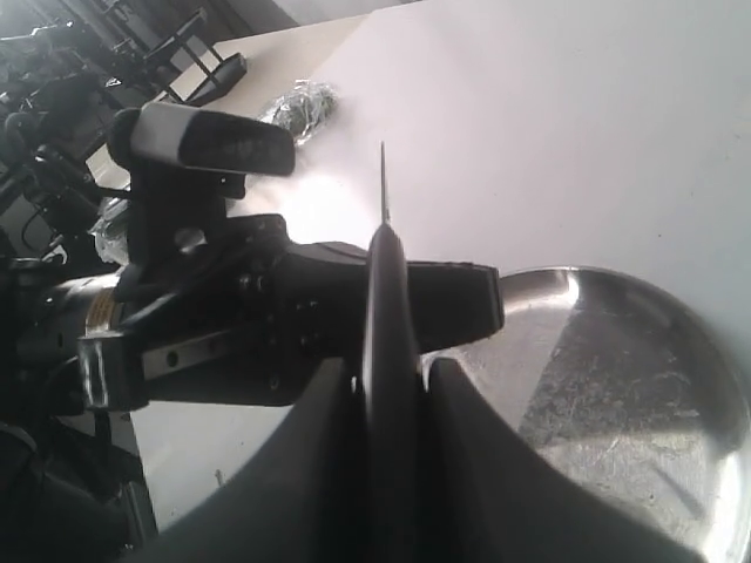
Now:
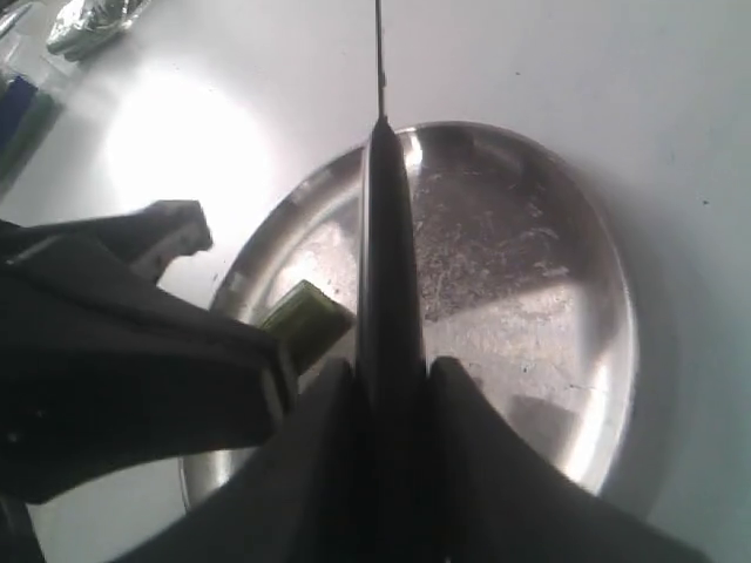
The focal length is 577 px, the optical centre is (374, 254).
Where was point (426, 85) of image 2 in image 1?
[570, 231]
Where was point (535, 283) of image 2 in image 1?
[666, 420]
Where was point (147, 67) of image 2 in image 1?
[315, 180]
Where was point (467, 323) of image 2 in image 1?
[599, 445]
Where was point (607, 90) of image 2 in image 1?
[742, 261]
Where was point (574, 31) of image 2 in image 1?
[713, 206]
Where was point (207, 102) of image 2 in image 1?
[366, 217]
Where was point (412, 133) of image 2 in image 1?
[557, 271]
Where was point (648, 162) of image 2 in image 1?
out of view
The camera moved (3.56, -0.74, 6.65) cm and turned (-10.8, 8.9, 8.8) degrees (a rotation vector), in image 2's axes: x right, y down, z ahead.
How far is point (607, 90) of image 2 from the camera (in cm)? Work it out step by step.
Match in image 1: (742, 261)
Lens distortion: small
With the camera's turn undone = (742, 261) rotated by (10.8, -8.9, -8.8) degrees = (622, 108)
Disparity in y = 108 - 90 = 18 px
Pixels from centre = 108 - 254 = -146 px
Depth = (focal length * move down - pixels from centre * move ahead) / disparity = (577 * (-0.74) - (-146) * 6.65) / 18 = (-426.98 - (-970.9)) / 18 = 543.92 / 18 = 30.2 cm
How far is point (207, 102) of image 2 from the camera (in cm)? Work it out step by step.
Match in image 1: (366, 217)
Lens distortion: small
With the camera's turn undone = (366, 217) rotated by (10.8, -8.9, -8.8) degrees = (259, 113)
Disparity in x = 259 - 207 = 52 px
Pixels from centre = 259 - 374 = -115 px
Depth = (focal length * move right - pixels from centre * move ahead) / disparity = (577 * 3.56 - (-115) * 6.65) / 52 = (2054.12 - (-764.75)) / 52 = 2818.87 / 52 = 54.2 cm
